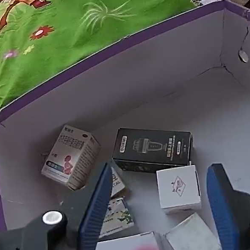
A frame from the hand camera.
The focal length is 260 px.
The span of the small white box at (x=177, y=187) from edge to edge is 39 mm.
The true length of the black box at (x=153, y=149), not its pixel size, is 83 mm.
The width of the black box at (x=153, y=149) is 46 mm.
Seen from the camera, the black box at (x=153, y=149) lies at a depth of 272 mm.
